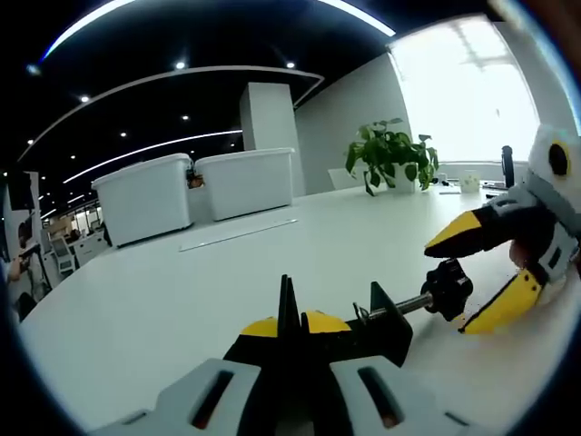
Report the depth value at the spot at pixel [359, 123].
[A] 107.3 inches
[B] 220.2 inches
[C] 153.7 inches
[A] 107.3 inches
Report the depth value at the spot at pixel [167, 290].
[A] 7.8 inches
[B] 2.9 inches
[C] 4.7 inches
[A] 7.8 inches
Report the depth value at the spot at pixel [323, 296].
[A] 45.6 inches
[B] 23.7 inches
[C] 12.3 inches
[D] 6.4 inches
[D] 6.4 inches
Report the depth value at the spot at pixel [296, 111].
[A] 104.5 inches
[B] 166.3 inches
[B] 166.3 inches
